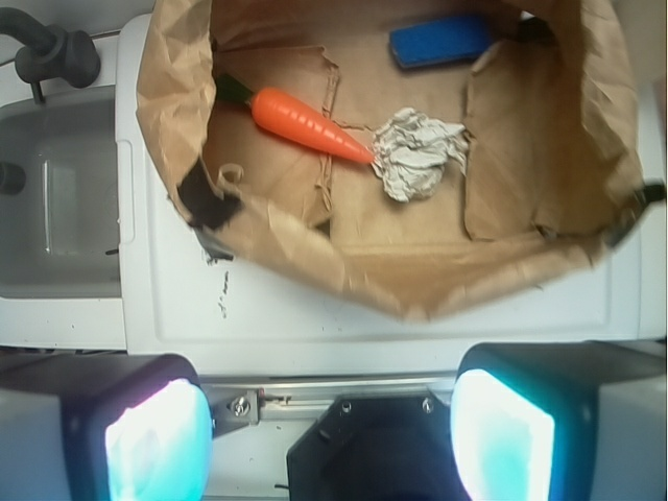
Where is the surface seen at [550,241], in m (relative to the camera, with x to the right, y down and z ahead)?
(0.161, -0.010, 0.231)

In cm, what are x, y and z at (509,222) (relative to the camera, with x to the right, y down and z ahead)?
(14.3, -2.4, 25.2)

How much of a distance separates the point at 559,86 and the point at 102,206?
433 mm

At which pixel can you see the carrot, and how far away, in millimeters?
(309,124), 242 millimeters

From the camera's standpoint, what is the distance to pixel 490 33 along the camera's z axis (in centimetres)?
24.1

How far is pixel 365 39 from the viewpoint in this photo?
25.9 centimetres

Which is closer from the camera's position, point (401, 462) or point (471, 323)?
point (401, 462)

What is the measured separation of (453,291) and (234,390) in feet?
0.648

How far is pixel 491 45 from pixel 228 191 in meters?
0.232

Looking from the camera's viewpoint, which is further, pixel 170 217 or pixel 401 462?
pixel 170 217

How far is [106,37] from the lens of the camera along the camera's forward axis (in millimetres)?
292

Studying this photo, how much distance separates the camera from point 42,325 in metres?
0.305

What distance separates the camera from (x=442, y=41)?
9.45 inches

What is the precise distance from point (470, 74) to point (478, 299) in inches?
7.70

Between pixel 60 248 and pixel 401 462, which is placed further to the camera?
pixel 60 248

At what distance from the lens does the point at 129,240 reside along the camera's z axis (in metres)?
0.274

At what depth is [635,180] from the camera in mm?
143

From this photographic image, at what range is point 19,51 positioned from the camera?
0.845 feet
